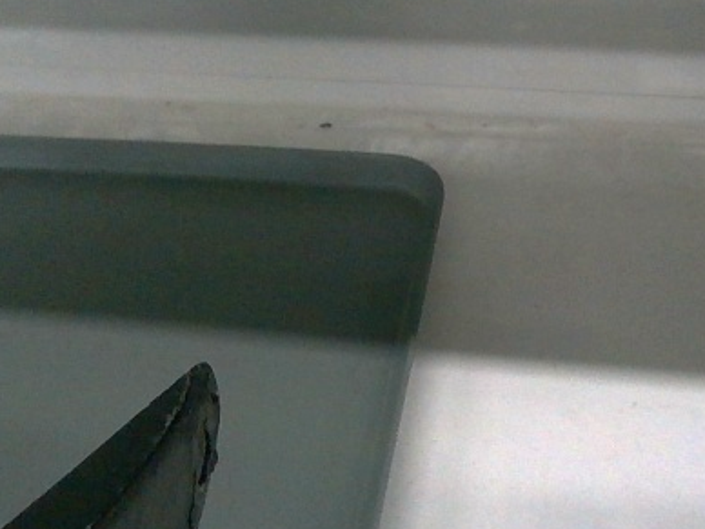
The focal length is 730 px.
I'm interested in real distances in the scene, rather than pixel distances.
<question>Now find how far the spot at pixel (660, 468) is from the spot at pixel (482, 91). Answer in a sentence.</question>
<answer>The real-world distance between the spot at pixel (482, 91) and the spot at pixel (660, 468) is approximately 268 millimetres.</answer>
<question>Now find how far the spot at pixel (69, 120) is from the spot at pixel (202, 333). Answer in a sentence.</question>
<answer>The real-world distance between the spot at pixel (202, 333) and the spot at pixel (69, 120) is approximately 245 millimetres.</answer>
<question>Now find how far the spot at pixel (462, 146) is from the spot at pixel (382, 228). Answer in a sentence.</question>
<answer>The real-world distance between the spot at pixel (382, 228) and the spot at pixel (462, 146) is approximately 94 millimetres.</answer>
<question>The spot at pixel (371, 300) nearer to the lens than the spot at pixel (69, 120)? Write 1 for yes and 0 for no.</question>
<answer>1</answer>
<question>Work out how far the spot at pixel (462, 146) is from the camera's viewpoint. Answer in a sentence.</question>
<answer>The spot at pixel (462, 146) has a depth from the camera of 428 millimetres.</answer>
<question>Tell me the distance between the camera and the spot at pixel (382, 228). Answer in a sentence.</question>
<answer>The spot at pixel (382, 228) has a depth from the camera of 367 millimetres.</answer>
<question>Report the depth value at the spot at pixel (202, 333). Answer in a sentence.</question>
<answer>Seen from the camera, the spot at pixel (202, 333) lies at a depth of 322 millimetres.</answer>
